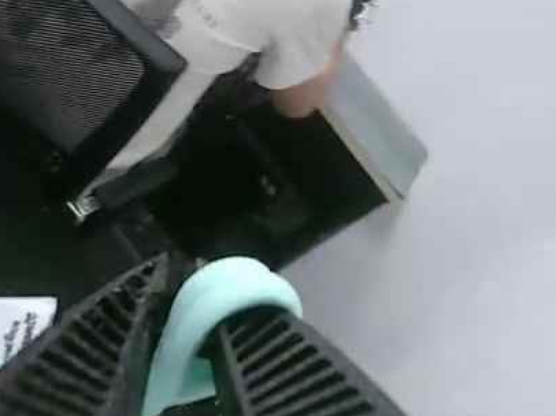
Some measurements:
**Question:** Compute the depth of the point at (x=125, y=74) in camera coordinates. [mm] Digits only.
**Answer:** 641

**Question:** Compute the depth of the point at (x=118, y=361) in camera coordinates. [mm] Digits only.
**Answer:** 101

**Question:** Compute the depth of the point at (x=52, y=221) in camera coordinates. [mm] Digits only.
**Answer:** 581

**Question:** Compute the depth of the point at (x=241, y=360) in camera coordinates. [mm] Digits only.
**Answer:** 107

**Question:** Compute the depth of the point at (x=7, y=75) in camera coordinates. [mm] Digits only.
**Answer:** 670

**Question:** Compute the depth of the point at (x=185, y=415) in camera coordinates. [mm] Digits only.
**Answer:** 577

